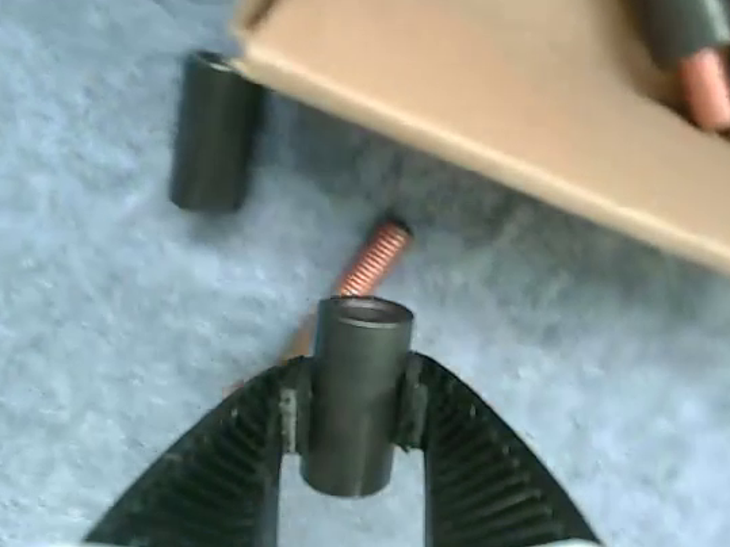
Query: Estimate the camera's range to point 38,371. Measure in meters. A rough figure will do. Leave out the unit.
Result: 0.18
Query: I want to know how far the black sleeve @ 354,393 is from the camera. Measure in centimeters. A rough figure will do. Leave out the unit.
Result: 11
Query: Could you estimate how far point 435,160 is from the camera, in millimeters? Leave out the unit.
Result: 149
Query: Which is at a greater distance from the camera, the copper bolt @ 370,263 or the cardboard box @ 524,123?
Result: copper bolt
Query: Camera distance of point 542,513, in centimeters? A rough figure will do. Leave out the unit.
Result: 8
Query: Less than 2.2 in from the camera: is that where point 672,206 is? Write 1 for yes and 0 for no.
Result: 0
